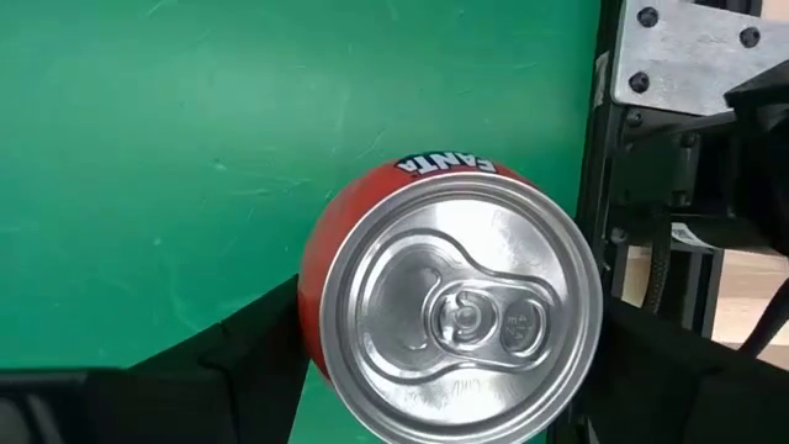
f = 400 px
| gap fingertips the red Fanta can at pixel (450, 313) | 3.3 centimeters |
